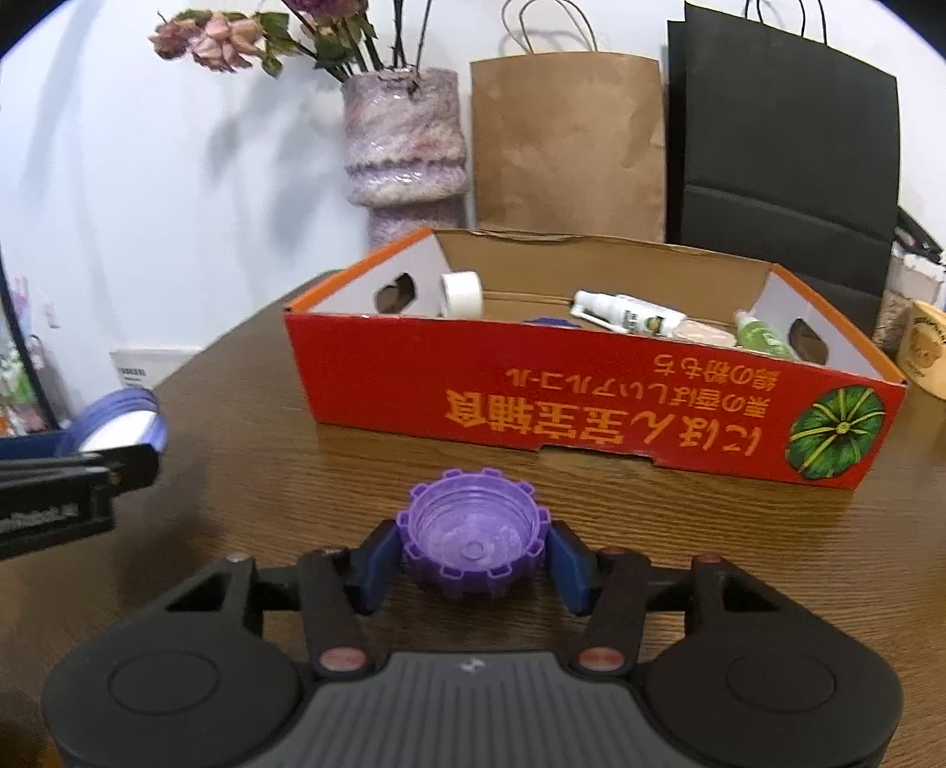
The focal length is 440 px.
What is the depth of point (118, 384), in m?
0.903
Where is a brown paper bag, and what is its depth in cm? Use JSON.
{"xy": [569, 149], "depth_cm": 37.5}
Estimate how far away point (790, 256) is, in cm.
32.6
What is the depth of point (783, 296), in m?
0.290
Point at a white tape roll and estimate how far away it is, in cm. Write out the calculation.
Location: (462, 293)
Edge pixels: (441, 295), (482, 295)
Span in pixels = 482 − 441 = 41 px
True span ≈ 3.1 cm
Distance from the camera = focal length × true span ÷ span in pixels = 440 × 3.1 ÷ 41 = 33.3 cm
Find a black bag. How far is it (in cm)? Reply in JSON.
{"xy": [781, 149], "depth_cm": 27.4}
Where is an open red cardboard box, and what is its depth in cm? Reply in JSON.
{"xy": [592, 409], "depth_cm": 19.6}
